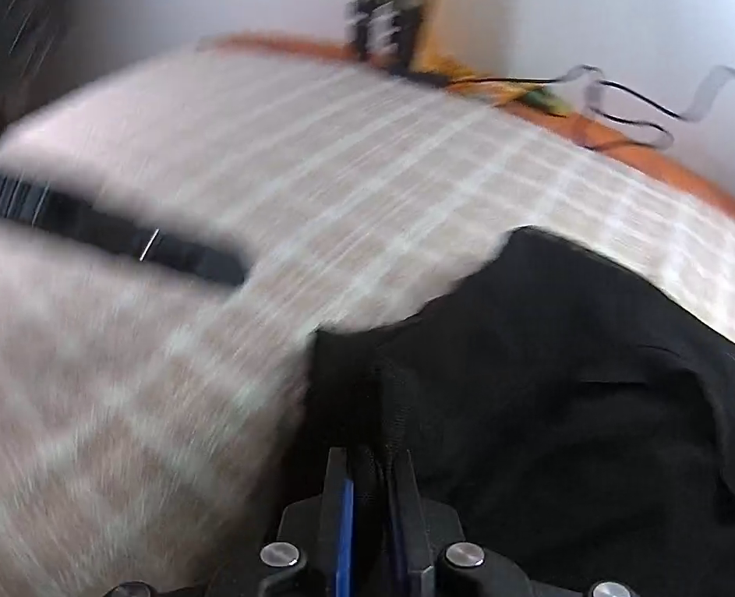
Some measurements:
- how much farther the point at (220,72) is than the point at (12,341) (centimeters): 25
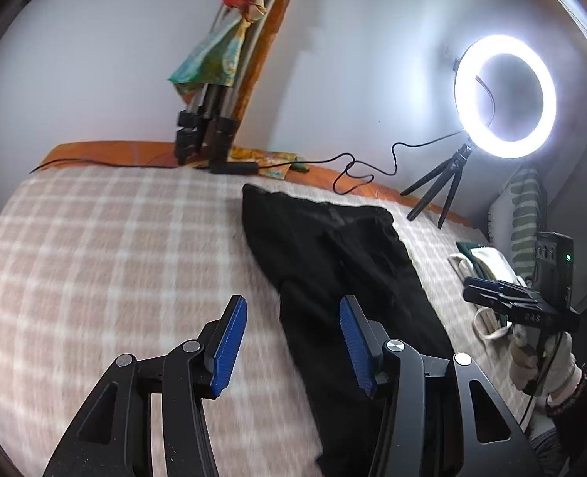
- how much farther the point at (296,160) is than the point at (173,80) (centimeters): 20
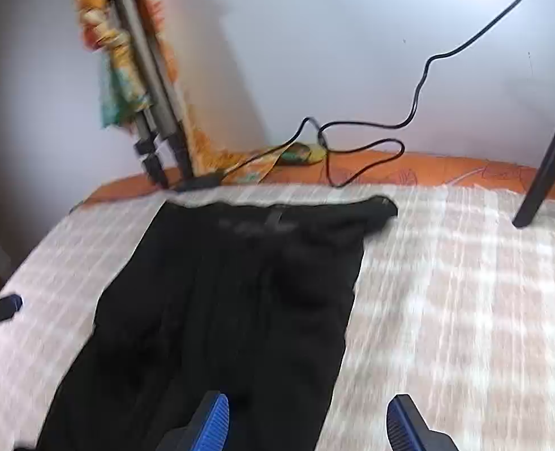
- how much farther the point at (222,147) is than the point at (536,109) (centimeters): 20
